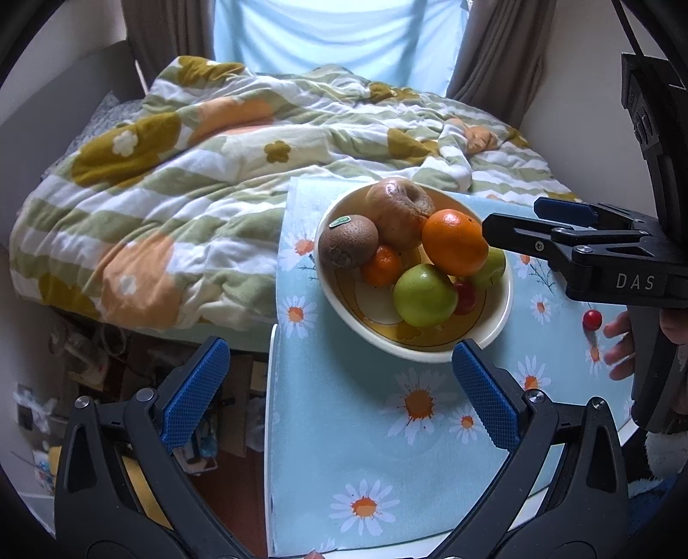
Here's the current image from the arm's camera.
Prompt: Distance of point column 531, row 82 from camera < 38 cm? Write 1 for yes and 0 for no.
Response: 0

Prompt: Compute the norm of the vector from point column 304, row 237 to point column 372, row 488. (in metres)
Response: Around 0.245 m, point to point.

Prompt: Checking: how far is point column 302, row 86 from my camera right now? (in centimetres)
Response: Around 72.2 cm.

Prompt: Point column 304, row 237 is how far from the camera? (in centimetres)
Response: Approximately 27.3 cm.

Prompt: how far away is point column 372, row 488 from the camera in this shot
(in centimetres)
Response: Its depth is about 14.9 cm.

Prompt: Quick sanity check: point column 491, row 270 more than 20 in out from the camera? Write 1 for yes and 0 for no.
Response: 0

